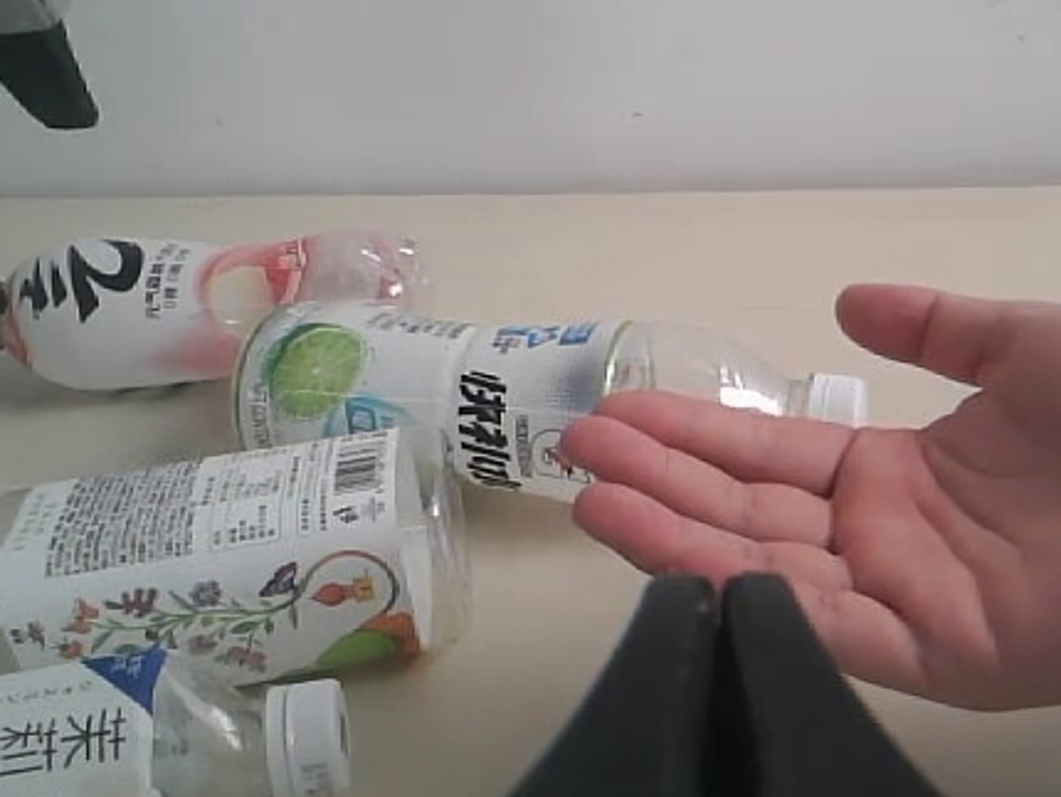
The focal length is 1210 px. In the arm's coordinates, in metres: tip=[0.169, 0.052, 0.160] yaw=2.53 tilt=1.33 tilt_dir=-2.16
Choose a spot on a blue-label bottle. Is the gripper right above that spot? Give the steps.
Blue-label bottle: at (50, 793)
Spot straight below the gripper: below the picture
Error right in the picture ≈ -0.164 m
Error up in the picture ≈ 0.094 m
Picture right, in the arm's axes = (cos(yaw), sin(yaw)) = (cos(2.53), sin(2.53)) = (-0.819, 0.574)
Picture up, in the arm's axes = (-sin(yaw), cos(yaw)) = (-0.574, -0.819)
Move = error right × picture right + error up × picture up = -0.164 × (-0.819, 0.574) + 0.094 × (-0.574, -0.819) = (0.080, -0.171) m
New position = tip + move = (0.169, 0.052) + (0.080, -0.171) = (0.249, -0.119) m
Length of the move = √(0.080² + (-0.171)²) = 0.189 m
Lined up (within 0.02 m)? 0.189 ≥ 0.02, so no
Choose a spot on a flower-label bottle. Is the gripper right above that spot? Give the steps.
Flower-label bottle: at (201, 558)
Spot straight below the gripper: below the picture
Error right in the picture ≈ -0.149 m
Error up in the picture ≈ 0.160 m
Picture right, in the arm's axes = (cos(yaw), sin(yaw)) = (cos(2.53), sin(2.53)) = (-0.819, 0.574)
Picture up, in the arm's axes = (-sin(yaw), cos(yaw)) = (-0.574, -0.819)
Move = error right × picture right + error up × picture up = -0.149 × (-0.819, 0.574) + 0.160 × (-0.574, -0.819) = (0.030, -0.217) m
New position = tip + move = (0.169, 0.052) + (0.030, -0.217) = (0.199, -0.165) m
Length of the move = √(0.030² + (-0.217)²) = 0.219 m
Lined up (within 0.02 m)? 0.219 ≥ 0.02, so no
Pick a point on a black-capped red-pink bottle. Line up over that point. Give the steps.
Black-capped red-pink bottle: at (151, 304)
Spot straight below the gripper: below the picture
Error right in the picture ≈ -0.227 m
Error up in the picture ≈ 0.317 m
Picture right, in the arm's axes = (cos(yaw), sin(yaw)) = (cos(2.53), sin(2.53)) = (-0.819, 0.574)
Picture up, in the arm's axes = (-sin(yaw), cos(yaw)) = (-0.574, -0.819)
Move = error right × picture right + error up × picture up = -0.227 × (-0.819, 0.574) + 0.317 × (-0.574, -0.819) = (0.004, -0.390) m
New position = tip + move = (0.169, 0.052) + (0.004, -0.390) = (0.173, -0.338) m
Length of the move = √(0.004² + (-0.390)²) = 0.390 m
Lined up before the move (within 0.02 m)? 0.390 ≥ 0.02, so no
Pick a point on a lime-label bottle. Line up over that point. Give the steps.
Lime-label bottle: at (472, 400)
Spot straight below the gripper: below the picture
Error right in the picture ≈ -0.092 m
Error up in the picture ≈ 0.248 m
Picture right, in the arm's axes = (cos(yaw), sin(yaw)) = (cos(2.53), sin(2.53)) = (-0.819, 0.574)
Picture up, in the arm's axes = (-sin(yaw), cos(yaw)) = (-0.574, -0.819)
Move = error right × picture right + error up × picture up = -0.092 × (-0.819, 0.574) + 0.248 × (-0.574, -0.819) = (-0.067, -0.256) m
New position = tip + move = (0.169, 0.052) + (-0.067, -0.256) = (0.102, -0.204) m
Length of the move = √((-0.067)² + (-0.256)²) = 0.265 m
Lined up before the move (within 0.02 m)? 0.265 ≥ 0.02, so no
